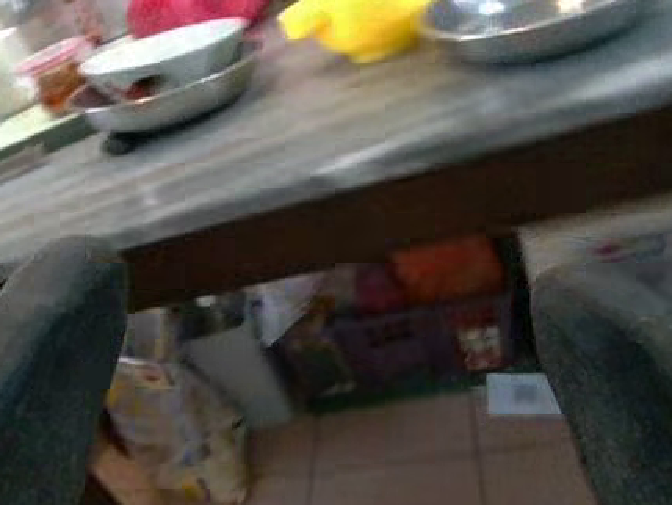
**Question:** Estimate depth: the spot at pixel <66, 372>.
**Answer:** 7.6 centimeters

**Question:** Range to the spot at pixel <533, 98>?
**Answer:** 36.0 centimeters

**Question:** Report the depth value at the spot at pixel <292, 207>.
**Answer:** 41.7 centimeters

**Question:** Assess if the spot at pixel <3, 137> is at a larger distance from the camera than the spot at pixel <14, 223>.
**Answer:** yes

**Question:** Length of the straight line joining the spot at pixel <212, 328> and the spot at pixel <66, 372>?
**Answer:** 104.3 centimeters

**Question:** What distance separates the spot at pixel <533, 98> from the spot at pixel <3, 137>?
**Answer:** 55.5 centimeters

